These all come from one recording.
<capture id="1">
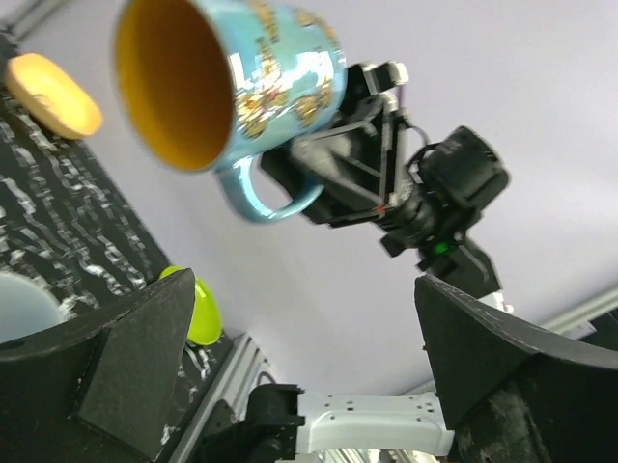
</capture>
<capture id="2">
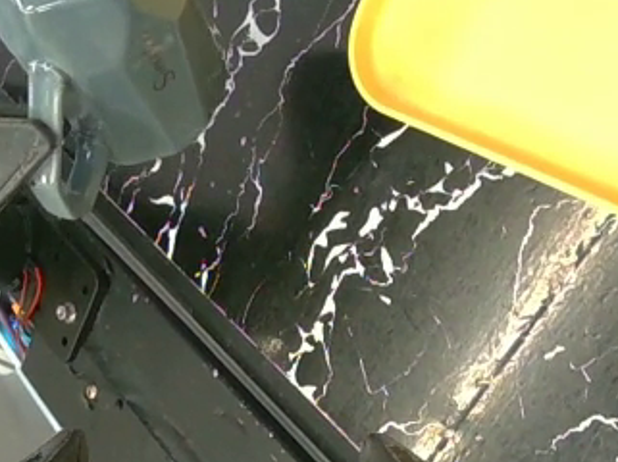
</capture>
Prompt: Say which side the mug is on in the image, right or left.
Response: Left.

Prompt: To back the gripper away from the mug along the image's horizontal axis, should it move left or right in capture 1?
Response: Right.

